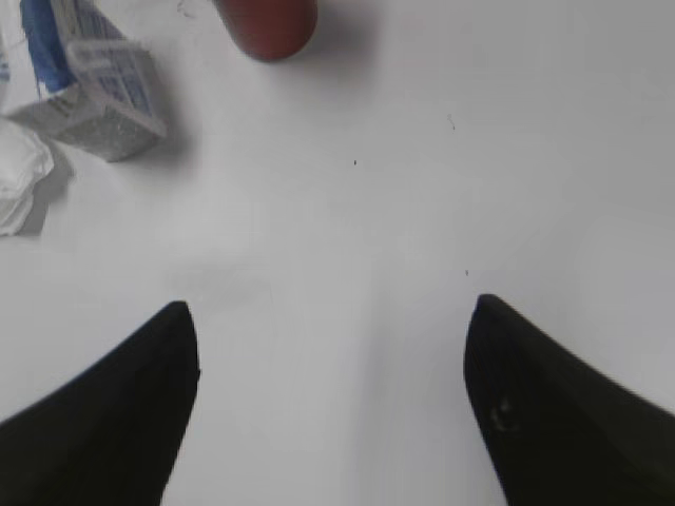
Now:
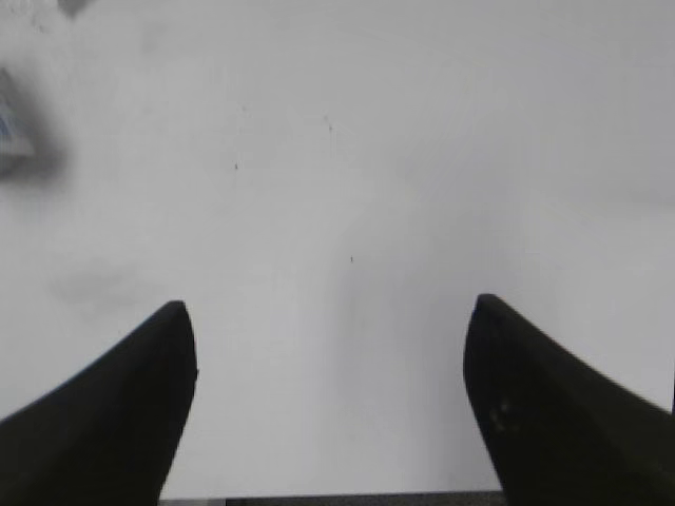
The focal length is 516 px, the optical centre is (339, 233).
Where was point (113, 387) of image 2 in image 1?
on the gripper
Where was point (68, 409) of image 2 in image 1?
on the gripper
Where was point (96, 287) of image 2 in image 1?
[209, 275]
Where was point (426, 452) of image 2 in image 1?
hidden
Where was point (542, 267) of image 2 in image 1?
out of view
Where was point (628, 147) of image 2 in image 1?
out of view
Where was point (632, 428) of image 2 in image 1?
on the gripper
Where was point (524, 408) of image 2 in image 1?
on the gripper
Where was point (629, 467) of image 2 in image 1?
on the gripper
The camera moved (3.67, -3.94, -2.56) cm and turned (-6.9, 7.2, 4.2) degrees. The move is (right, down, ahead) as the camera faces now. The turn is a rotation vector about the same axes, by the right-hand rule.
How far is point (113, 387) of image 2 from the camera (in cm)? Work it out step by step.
Same point in image 1: it moves with the camera, so can't triangulate
Estimated depth: about 8.3 cm
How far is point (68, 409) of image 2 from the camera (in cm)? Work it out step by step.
Same point in image 1: it moves with the camera, so can't triangulate
Estimated depth: about 7.6 cm
